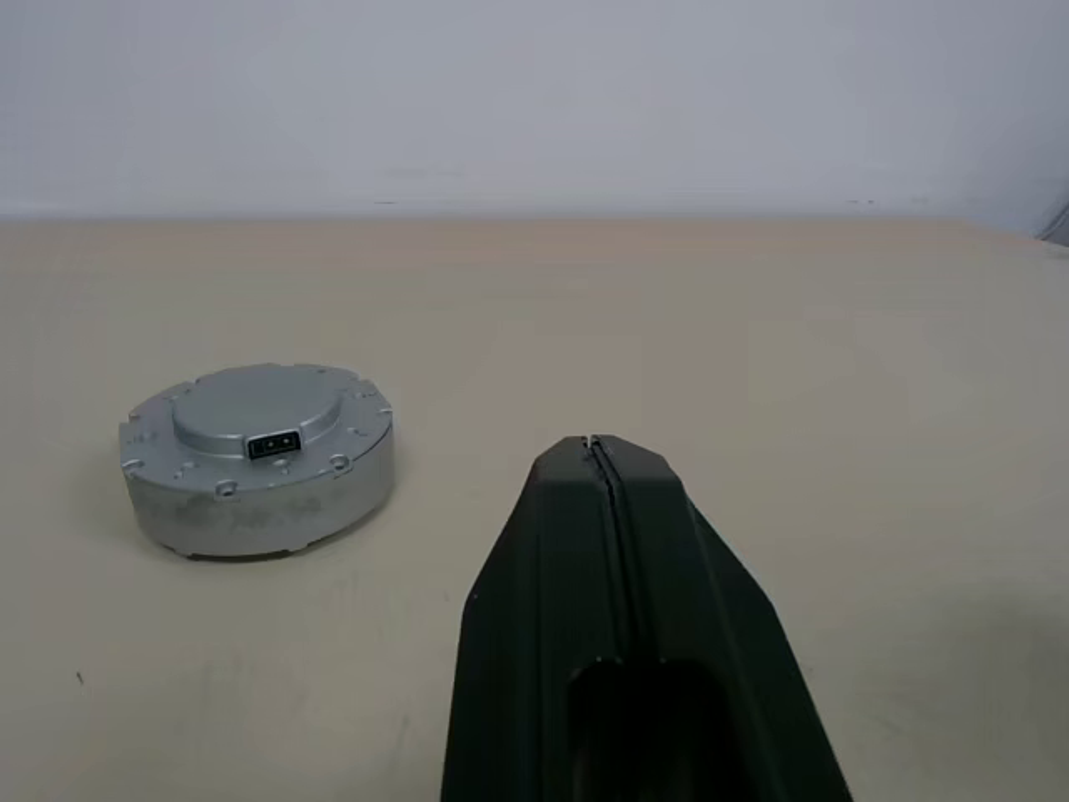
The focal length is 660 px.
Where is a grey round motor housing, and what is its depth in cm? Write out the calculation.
Location: (251, 460)
Endpoints: (124, 475), (392, 444)
Span in the image = sqrt((392 - 124)^2 + (475 - 444)^2) = 270 px
True span: about 8.3 cm
Distance from the camera = focal length * true span / span in the image = 660 * 8.3 / 270 = 20.3 cm
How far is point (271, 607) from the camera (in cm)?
19.1
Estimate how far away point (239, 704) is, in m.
0.161
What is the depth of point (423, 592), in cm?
20.1
